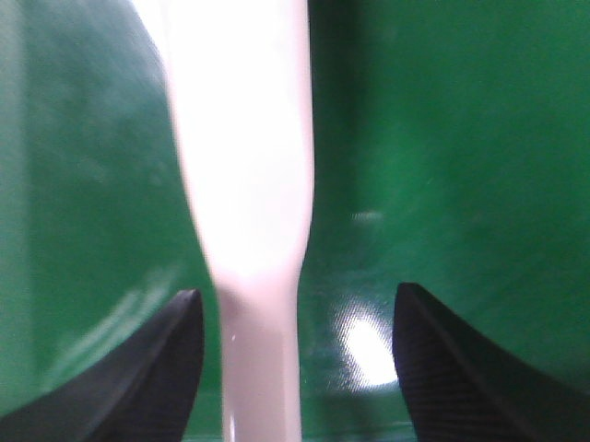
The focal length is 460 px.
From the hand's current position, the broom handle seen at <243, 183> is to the left.
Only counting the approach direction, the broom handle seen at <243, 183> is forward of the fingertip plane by 22 millimetres.
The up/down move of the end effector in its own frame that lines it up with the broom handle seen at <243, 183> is 31 millimetres up.
